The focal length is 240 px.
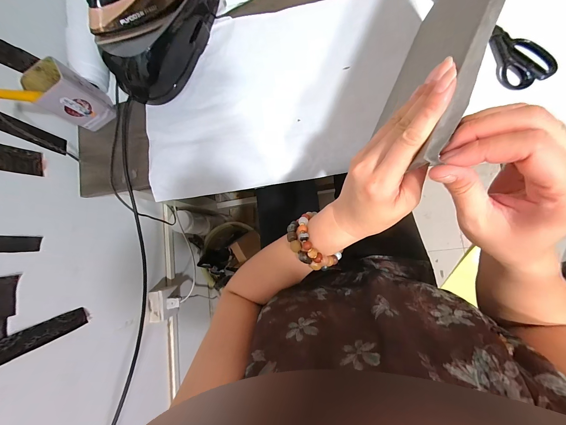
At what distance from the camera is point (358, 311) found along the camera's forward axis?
27.3 cm

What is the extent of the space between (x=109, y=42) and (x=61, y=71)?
3.91 inches

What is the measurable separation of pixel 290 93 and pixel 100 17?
0.319 meters

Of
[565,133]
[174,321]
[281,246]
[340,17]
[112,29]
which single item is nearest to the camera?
[565,133]

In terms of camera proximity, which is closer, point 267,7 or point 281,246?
point 281,246

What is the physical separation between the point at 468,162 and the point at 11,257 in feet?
2.174

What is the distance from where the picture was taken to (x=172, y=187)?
1.612 ft

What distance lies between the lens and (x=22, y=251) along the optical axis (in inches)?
18.00

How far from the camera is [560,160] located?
0.133 m

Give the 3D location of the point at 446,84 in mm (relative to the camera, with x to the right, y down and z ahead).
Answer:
(109, -86, 161)

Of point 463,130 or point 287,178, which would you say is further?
point 287,178

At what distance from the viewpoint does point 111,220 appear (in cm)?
63.2

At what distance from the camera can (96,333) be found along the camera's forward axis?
53.1cm

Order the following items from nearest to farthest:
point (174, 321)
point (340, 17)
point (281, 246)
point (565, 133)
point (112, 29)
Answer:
point (565, 133) → point (281, 246) → point (112, 29) → point (340, 17) → point (174, 321)

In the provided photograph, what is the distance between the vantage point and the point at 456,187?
16.8 centimetres

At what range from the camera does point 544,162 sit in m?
0.133

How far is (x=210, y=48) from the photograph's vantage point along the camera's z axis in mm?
480

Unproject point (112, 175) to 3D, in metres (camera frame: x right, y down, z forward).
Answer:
(-0.360, -0.077, 0.508)

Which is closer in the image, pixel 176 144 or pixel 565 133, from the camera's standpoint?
pixel 565 133

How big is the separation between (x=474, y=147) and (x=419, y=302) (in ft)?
0.616

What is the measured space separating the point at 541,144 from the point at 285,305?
26.5cm

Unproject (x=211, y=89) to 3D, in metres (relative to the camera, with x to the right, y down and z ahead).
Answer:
(-0.141, -0.244, 0.476)

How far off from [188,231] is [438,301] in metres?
0.737
